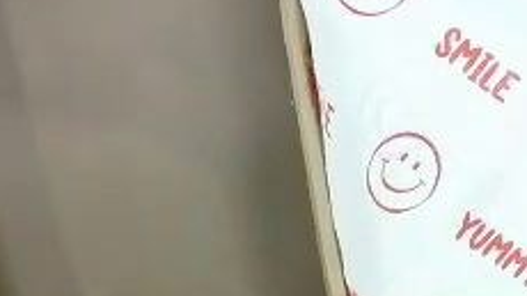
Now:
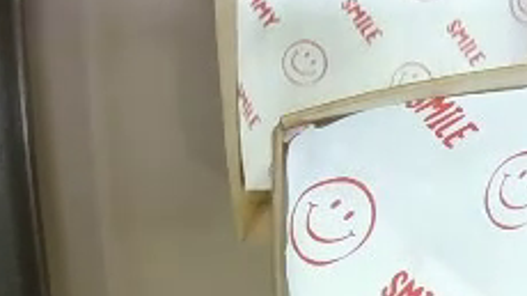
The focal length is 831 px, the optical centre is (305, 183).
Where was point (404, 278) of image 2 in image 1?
moved
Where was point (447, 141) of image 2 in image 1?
moved
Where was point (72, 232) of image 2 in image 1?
out of view
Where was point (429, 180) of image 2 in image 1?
moved
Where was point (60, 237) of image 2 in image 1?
out of view
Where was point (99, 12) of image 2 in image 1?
out of view
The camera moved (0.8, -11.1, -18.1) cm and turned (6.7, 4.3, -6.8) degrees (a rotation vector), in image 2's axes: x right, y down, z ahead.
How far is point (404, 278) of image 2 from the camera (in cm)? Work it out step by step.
Same point in image 1: it moved, so can't triangulate
Depth ≈ 14.9 cm
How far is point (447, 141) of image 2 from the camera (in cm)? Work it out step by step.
Same point in image 1: it moved, so can't triangulate
Depth ≈ 14.9 cm
